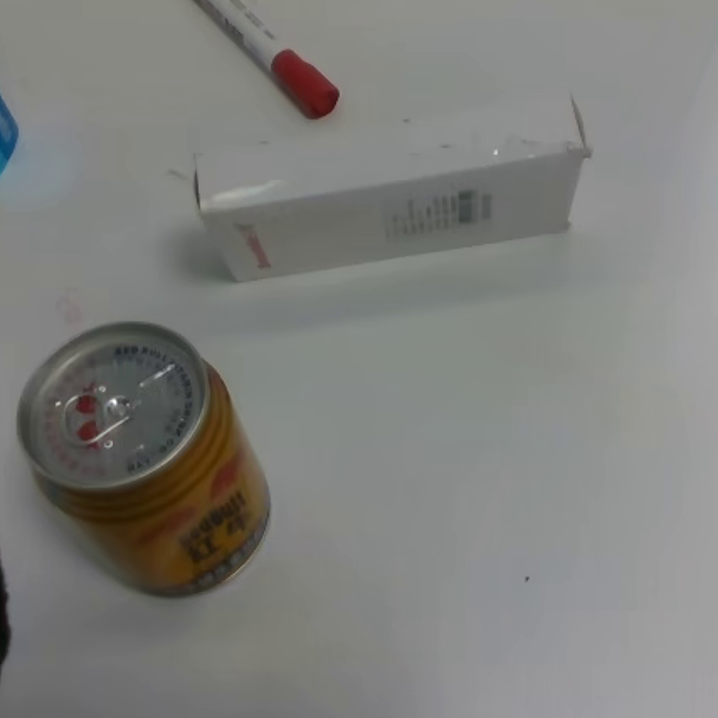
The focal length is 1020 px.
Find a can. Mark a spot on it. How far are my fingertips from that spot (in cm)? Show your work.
Where the fingertips would meet: pixel (430, 570), depth: about 12.0 cm
Can: pixel (145, 458), depth: about 31.0 cm
Forward = object depth - fingertip depth = 31.0 - 12.0 = 19.0 cm
Right of the fingertips: about -8.2 cm
Down from the fingertips: about 1.3 cm
Total distance = sqrt(forward^2 + right^2 + down^2) = sqrt(19.0^2 + (-8.2)^2 + 1.3^2) = 20.7 cm
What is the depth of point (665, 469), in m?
0.401
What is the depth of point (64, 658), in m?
0.368
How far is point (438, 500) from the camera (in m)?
0.397
